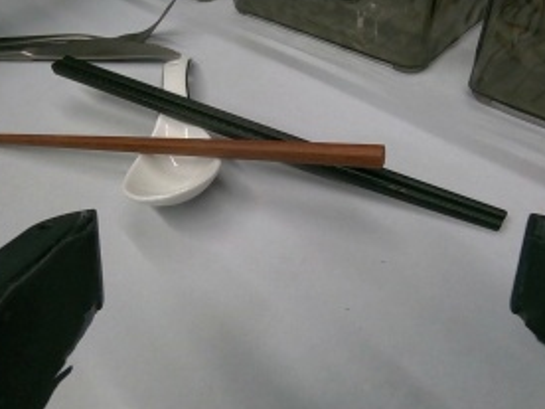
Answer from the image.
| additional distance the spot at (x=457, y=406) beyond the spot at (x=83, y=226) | 46 mm |
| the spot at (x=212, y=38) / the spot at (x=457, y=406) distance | 245 mm |
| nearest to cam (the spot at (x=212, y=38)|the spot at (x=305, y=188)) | the spot at (x=305, y=188) |
